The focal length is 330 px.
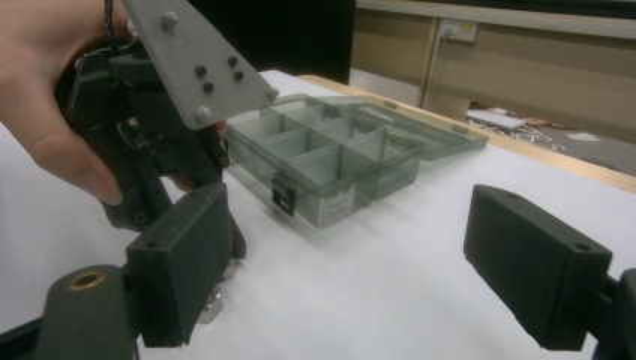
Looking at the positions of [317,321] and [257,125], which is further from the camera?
[257,125]

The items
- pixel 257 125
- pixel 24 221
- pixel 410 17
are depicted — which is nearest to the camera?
pixel 24 221

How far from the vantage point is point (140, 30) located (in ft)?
0.390

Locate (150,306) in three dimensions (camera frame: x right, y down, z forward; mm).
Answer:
(-33, 25, 63)

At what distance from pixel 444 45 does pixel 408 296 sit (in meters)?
1.689

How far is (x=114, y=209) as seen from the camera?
6.46 inches

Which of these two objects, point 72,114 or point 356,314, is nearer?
point 72,114

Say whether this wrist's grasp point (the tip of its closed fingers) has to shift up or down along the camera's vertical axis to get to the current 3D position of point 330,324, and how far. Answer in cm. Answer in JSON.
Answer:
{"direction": "down", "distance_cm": 7.7}

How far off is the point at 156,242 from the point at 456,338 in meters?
0.181

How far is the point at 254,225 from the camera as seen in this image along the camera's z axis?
0.261 m

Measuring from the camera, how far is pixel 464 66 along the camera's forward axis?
1592mm

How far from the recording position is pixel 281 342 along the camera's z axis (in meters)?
0.178

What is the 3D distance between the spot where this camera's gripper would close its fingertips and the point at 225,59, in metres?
0.086

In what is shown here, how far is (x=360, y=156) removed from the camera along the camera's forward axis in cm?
28.1

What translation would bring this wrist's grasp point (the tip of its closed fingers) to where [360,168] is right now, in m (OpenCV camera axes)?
(0.029, -0.017, 0.172)

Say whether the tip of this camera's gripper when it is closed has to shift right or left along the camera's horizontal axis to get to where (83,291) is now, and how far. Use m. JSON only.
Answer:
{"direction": "left", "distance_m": 0.049}

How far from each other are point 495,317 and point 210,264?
0.188m

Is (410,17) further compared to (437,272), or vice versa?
(410,17)

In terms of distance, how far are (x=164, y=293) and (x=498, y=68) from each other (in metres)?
1.744

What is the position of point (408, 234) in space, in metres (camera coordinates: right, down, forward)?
(0.072, 0.043, 0.258)

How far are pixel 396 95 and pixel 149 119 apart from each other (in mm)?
2047

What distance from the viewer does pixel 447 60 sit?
1633mm

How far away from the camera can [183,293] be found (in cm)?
6.6

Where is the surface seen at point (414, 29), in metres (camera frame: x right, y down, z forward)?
(0.501, -0.780, 1.677)

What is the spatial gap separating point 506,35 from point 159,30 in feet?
5.427

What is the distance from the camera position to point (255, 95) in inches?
6.34

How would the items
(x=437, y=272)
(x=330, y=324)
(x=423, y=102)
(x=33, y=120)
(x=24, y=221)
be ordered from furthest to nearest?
(x=423, y=102), (x=24, y=221), (x=437, y=272), (x=330, y=324), (x=33, y=120)
